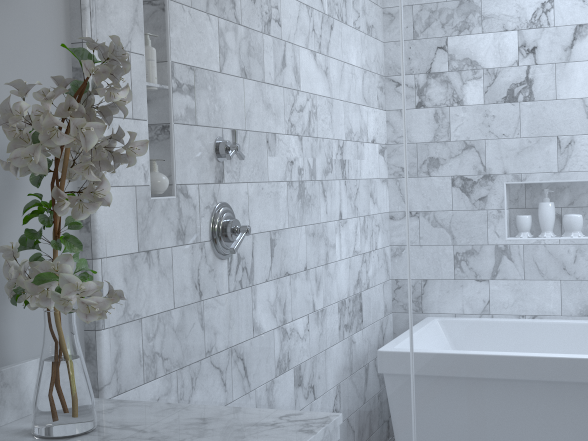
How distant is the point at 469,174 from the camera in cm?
601

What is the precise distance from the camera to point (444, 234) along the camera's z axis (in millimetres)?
5941

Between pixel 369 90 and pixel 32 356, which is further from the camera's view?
pixel 369 90

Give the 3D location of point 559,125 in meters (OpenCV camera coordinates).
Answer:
(1.77, -0.63, 5.87)

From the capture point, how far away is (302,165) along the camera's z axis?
5.57 m

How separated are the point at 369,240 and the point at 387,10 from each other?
1.91m

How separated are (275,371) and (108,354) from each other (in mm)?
2913

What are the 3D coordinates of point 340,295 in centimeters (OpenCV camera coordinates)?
(29, 46, 546)

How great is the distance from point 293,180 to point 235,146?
464 millimetres

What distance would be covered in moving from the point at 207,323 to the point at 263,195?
35.8 inches

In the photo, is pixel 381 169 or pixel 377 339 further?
pixel 381 169

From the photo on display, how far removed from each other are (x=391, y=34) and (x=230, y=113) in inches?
70.9

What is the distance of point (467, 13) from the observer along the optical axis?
6.41m

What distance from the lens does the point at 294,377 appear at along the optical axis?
4970mm

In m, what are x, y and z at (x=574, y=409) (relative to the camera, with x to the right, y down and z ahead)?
(1.45, 0.97, 4.54)

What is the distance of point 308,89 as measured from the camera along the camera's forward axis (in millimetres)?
5819

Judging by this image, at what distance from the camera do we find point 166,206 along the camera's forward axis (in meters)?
5.03

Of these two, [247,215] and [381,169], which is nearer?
[247,215]

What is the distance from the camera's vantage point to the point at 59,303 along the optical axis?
1.54 meters

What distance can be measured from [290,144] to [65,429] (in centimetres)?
404

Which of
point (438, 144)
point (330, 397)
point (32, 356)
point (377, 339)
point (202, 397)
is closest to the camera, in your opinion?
point (32, 356)

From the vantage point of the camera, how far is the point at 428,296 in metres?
5.85

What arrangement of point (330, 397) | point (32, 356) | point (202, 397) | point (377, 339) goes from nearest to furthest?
1. point (32, 356)
2. point (202, 397)
3. point (330, 397)
4. point (377, 339)
